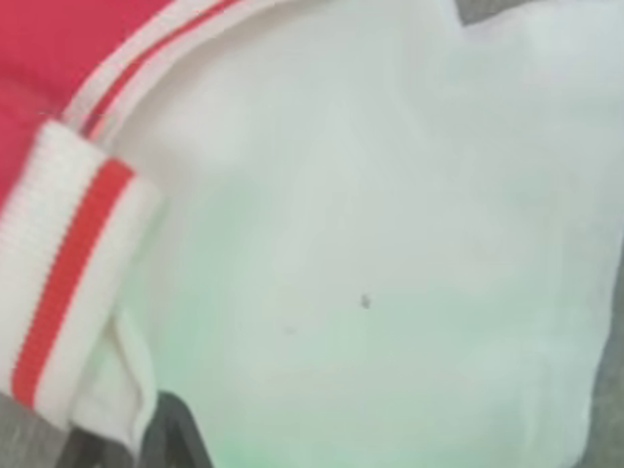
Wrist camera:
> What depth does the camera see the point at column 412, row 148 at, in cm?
17.7 cm
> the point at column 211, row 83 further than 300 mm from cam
no
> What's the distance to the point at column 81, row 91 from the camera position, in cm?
17.2 cm
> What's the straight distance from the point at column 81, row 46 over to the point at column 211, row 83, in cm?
3.1 cm
